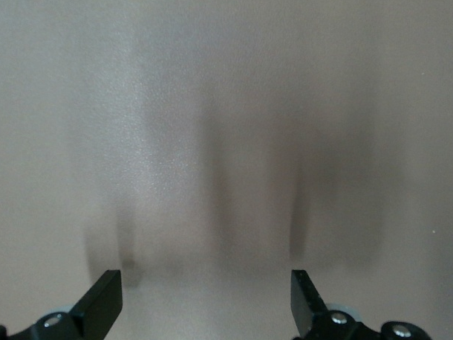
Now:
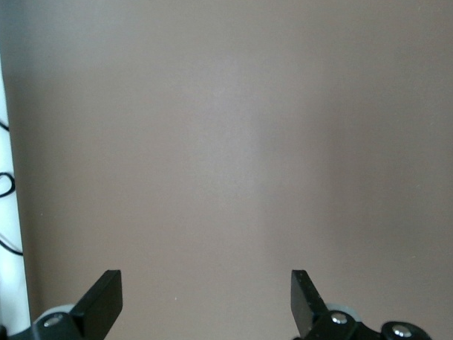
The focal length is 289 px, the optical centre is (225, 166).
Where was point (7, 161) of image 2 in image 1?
out of view
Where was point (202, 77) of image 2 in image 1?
out of view
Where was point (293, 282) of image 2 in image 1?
on the gripper
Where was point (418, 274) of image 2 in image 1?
out of view
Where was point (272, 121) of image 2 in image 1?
[118, 50]
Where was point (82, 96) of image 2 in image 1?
out of view
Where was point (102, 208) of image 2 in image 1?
out of view
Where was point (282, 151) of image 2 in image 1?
[153, 139]
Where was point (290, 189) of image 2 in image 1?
[182, 243]
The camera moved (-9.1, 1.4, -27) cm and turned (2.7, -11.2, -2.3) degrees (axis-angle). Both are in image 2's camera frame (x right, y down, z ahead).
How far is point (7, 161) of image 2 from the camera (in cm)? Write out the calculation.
Same point in image 1: out of view, so can't triangulate
Depth ~ 50.7 cm
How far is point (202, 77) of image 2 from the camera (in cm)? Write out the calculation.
Same point in image 1: out of view, so can't triangulate
Depth ~ 43.1 cm
